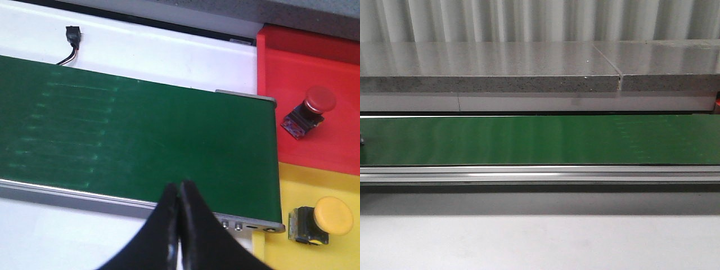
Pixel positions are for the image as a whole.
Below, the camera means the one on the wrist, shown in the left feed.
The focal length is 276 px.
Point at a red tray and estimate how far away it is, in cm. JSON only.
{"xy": [332, 62], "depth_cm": 49.3}
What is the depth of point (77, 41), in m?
0.447
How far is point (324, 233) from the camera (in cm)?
29.8
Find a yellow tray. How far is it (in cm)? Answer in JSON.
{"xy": [337, 186], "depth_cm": 36.5}
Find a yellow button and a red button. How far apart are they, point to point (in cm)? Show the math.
Yellow button: pixel (329, 216), depth ≈ 27.4 cm
Red button: pixel (315, 104), depth ≈ 34.6 cm
Offset in the image plane ≈ 11.9 cm
Depth offset = 34.6 - 27.4 = 7.2 cm
Total distance = √(offset in the image plane² + depth offset²) = √(11.9² + 7.2²) = 13.9 cm
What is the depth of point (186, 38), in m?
0.487
